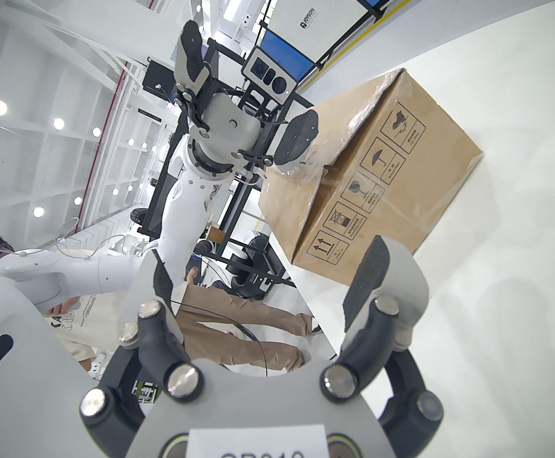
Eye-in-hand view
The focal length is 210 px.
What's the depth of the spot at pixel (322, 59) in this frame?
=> about 2.836 m
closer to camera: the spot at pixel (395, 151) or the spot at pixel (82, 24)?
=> the spot at pixel (395, 151)
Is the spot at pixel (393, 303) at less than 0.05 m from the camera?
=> no
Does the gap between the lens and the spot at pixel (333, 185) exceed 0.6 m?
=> no
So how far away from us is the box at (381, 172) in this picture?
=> about 0.236 m
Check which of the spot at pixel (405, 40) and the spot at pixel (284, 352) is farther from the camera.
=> the spot at pixel (405, 40)
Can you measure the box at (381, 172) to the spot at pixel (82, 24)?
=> about 4.628 m
